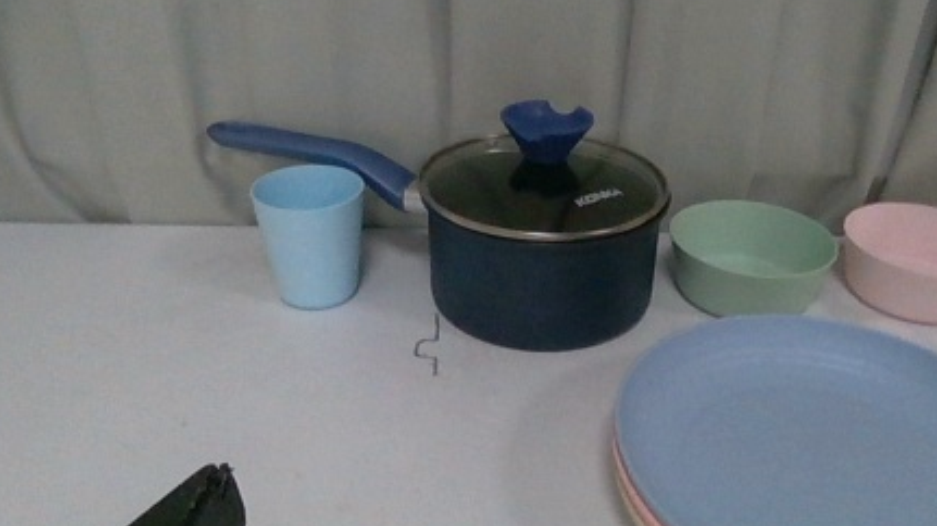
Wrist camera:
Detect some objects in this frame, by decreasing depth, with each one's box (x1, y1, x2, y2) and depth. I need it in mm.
1. green bowl: [670, 200, 837, 315], 674 mm
2. light blue cup: [250, 165, 365, 309], 563 mm
3. dark blue saucepan: [207, 100, 670, 350], 518 mm

